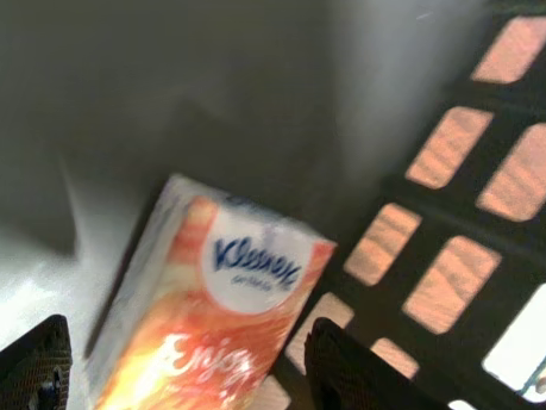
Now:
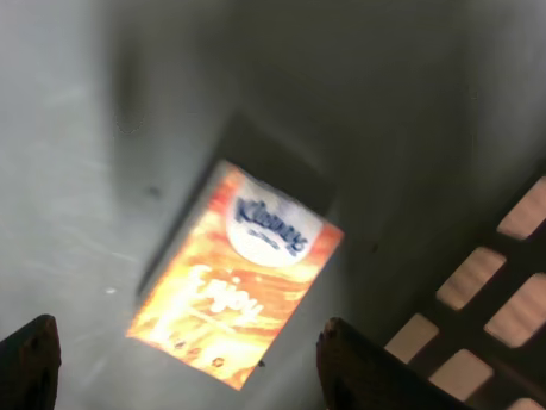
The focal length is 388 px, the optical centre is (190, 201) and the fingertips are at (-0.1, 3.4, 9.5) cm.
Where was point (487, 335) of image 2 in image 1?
[406, 317]
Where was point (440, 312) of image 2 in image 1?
[352, 290]
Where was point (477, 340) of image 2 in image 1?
[397, 324]
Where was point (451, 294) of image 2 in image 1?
[360, 268]
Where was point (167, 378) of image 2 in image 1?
out of view
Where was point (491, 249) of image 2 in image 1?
[403, 206]
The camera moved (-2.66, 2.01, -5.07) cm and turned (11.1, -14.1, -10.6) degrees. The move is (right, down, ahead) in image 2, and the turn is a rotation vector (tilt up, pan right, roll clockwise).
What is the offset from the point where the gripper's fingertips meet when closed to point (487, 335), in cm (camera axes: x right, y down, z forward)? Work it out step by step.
In image 1: (406, 317)
Lens distortion: small
With the camera's turn undone = (406, 317) rotated by (-11.1, 14.1, 10.6) degrees = (545, 502)
Parallax in y = 502 - 335 = 167 px
Pixels from centre = 502 - 201 = 301 px
Depth = (focal length * move down - pixels from centre * move ahead) / parallax = (388 * 2.01 - 301 * (-5.07)) / 167 = (779.88 - (-1526.07)) / 167 = 2305.95 / 167 = 13.8 cm
Right of the camera = (x - centre x) * depth / focal length = (487 - 190) * 13.8 / 388 = 10.6 cm
Down from the camera = (y - centre y) * depth / focal length = (335 - 201) * 13.8 / 388 = 4.8 cm
Offset = (right, down, depth) - fingertips = (10.6, 4.8, 13.8) - (-0.1, 3.4, 9.5) = (10.7, 1.4, 4.3) cm
Would the fingertips close on that exact spot? no
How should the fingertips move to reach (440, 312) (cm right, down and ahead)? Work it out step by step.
In image 1: (352, 290)
Lens distortion: small
With the camera's turn undone = (352, 290) rotated by (-11.1, 14.1, 10.6) degrees = (467, 441)
Parallax in y = 441 - 312 = 129 px
Pixels from centre = 441 - 201 = 240 px
Depth = (focal length * move down - pixels from centre * move ahead) / parallax = (388 * 2.01 - 240 * (-5.07)) / 129 = (779.88 - (-1216.8)) / 129 = 1996.68 / 129 = 15.5 cm
Right of the camera = (x - centre x) * depth / focal length = (440 - 190) * 15.5 / 388 = 10.0 cm
Down from the camera = (y - centre y) * depth / focal length = (312 - 201) * 15.5 / 388 = 4.4 cm
Offset = (right, down, depth) - fingertips = (10.0, 4.4, 15.5) - (-0.1, 3.4, 9.5) = (10.1, 1.0, 6.0) cm
Would the fingertips close on that exact spot? no
